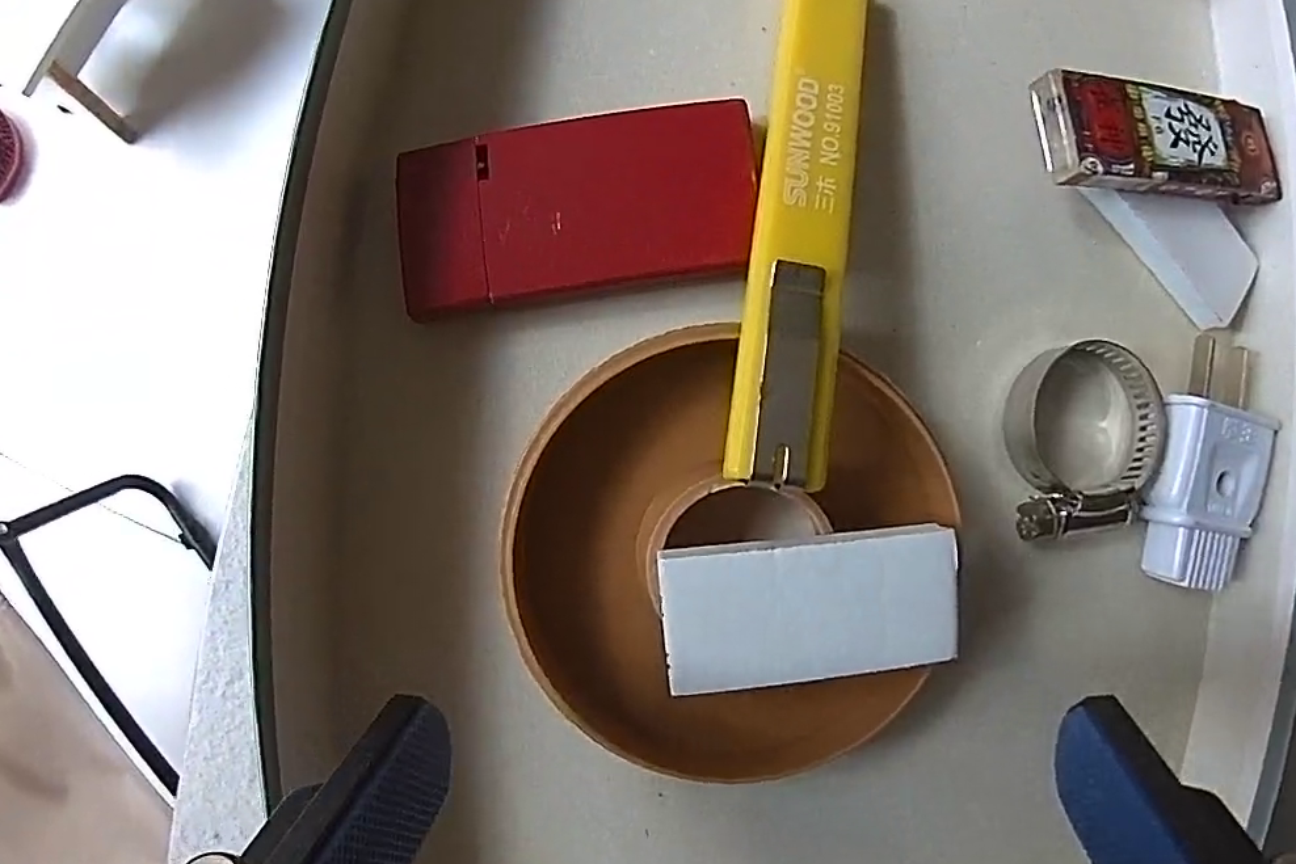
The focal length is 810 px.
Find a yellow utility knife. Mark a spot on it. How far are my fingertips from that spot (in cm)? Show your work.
Where the fingertips would meet: pixel (750, 695), depth ≈ 13.1 cm
Yellow utility knife: pixel (811, 144), depth ≈ 13.7 cm
Forward = object depth − fingertip depth = 13.7 − 13.1 = 0.6 cm
Right of the fingertips ≈ 1.1 cm
Down from the fingertips ≈ -9.7 cm
Straight-line distance = √(forward² + right² + down²) = √(0.6² + 1.1² + (-9.7)²) = 9.8 cm
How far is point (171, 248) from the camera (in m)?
0.618
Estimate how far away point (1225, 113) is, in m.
0.150
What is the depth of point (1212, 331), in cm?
17.4
